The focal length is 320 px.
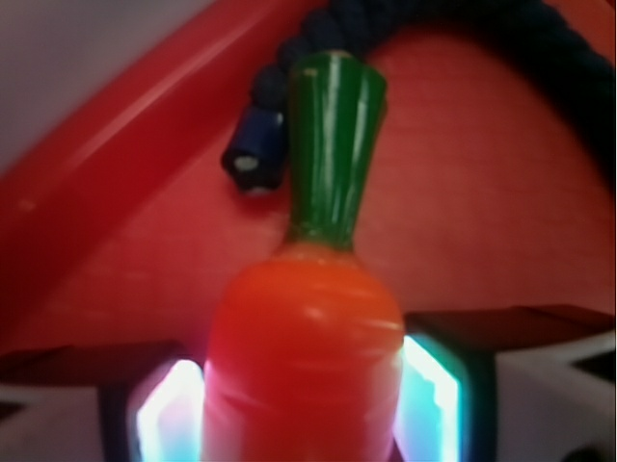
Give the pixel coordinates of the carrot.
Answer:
(306,355)

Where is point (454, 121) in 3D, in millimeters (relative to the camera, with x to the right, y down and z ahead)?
(45, -32, 86)

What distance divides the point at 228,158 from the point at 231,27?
38 millimetres

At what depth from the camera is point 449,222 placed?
0.266 feet

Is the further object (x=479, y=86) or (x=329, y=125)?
(x=479, y=86)

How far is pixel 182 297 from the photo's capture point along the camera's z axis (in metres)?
0.076

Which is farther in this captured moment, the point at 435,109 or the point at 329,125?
the point at 435,109

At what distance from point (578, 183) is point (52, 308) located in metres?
0.144

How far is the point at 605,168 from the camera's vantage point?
83mm

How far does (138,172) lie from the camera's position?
78 mm

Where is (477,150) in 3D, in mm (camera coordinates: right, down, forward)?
(51, -23, 85)

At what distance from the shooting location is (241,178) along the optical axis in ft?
0.245

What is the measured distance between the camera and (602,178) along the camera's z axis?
83mm

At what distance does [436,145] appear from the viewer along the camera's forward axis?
0.279 ft

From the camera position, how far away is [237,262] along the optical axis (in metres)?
0.078

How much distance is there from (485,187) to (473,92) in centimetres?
2.9

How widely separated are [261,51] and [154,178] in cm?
4.4
